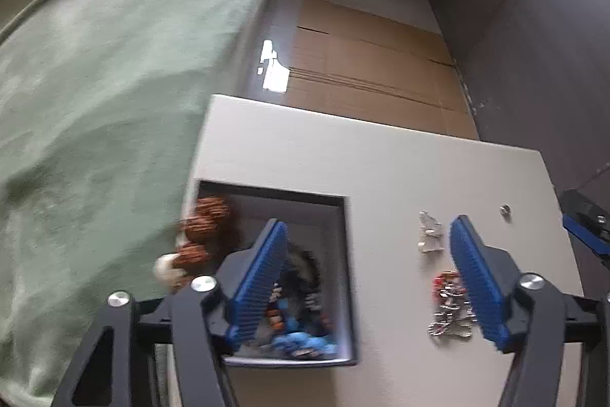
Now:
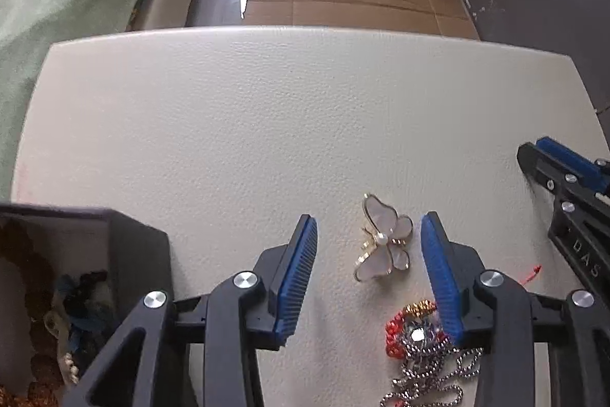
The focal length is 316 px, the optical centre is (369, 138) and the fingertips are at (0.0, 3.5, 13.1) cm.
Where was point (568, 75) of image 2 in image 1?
[536, 165]
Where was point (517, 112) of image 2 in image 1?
[500, 185]
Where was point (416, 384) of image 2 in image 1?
[447, 315]
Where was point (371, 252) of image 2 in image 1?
[425, 239]
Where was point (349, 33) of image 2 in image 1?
[394, 128]
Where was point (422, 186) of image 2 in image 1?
[441, 212]
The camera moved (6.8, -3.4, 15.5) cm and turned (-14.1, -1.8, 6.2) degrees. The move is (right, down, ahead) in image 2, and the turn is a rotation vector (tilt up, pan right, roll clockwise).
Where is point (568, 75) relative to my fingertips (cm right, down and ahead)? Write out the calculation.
Match in image 1: (536, 165)
Lens distortion: too large to triangulate
Depth by eye: about 24.6 cm
Right of the camera: about 18.3 cm
Down from the camera: about -5.9 cm
Offset = (right, down, depth) - fingertips = (18.3, -5.9, 24.6) - (0.0, 3.5, 13.1) = (18.3, -9.4, 11.5) cm
Would the fingertips close on that exact spot? no
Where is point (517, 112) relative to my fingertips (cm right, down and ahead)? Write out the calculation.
Match in image 1: (500, 185)
Lens distortion: too large to triangulate
Depth by eye: about 20.8 cm
Right of the camera: about 10.6 cm
Down from the camera: about -1.9 cm
Offset = (right, down, depth) - fingertips = (10.6, -1.9, 20.8) - (0.0, 3.5, 13.1) = (10.6, -5.4, 7.7) cm
Would the fingertips close on that exact spot? no
